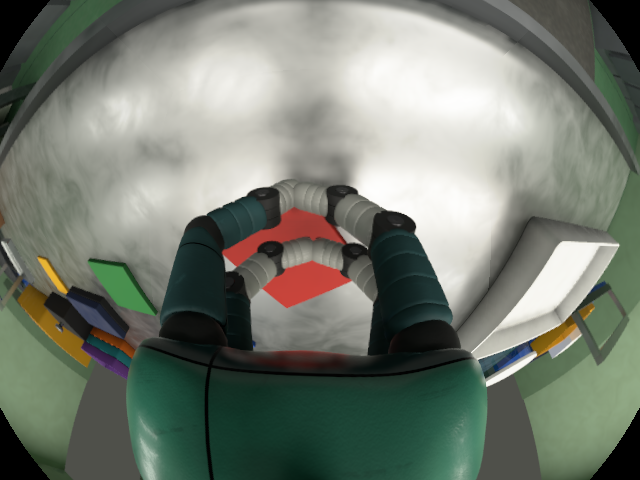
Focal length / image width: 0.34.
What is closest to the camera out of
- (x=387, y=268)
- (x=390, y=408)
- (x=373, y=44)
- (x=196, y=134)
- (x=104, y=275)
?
(x=390, y=408)

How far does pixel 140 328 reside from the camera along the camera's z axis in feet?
1.085

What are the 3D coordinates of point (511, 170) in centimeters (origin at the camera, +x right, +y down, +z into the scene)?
(18.1, -6.6, 14.2)

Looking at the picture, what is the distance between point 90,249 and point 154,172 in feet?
0.746

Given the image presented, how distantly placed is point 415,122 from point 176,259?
16.1 cm

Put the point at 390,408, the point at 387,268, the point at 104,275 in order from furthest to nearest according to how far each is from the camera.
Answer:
the point at 104,275 > the point at 387,268 > the point at 390,408

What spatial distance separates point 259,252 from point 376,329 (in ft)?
0.249

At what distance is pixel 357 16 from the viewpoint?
0.085 m

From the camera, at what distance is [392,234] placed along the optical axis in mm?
74

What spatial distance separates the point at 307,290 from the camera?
21.5cm

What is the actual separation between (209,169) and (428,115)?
16.9cm

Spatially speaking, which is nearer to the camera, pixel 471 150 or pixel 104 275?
pixel 471 150

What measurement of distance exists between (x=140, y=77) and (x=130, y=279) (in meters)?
0.254

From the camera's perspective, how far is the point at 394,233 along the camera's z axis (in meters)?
0.074

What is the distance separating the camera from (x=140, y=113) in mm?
113

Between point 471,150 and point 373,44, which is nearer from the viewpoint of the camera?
point 373,44

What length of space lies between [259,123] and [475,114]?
0.164 m

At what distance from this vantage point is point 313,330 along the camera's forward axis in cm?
28.1

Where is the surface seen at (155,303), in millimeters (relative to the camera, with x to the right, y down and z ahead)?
(-258, 100, 263)

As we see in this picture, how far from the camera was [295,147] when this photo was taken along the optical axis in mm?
142

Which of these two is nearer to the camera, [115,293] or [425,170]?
[425,170]

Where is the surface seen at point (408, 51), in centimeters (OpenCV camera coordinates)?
(5.9, -12.5, 9.8)

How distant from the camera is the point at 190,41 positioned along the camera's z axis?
0.286 ft
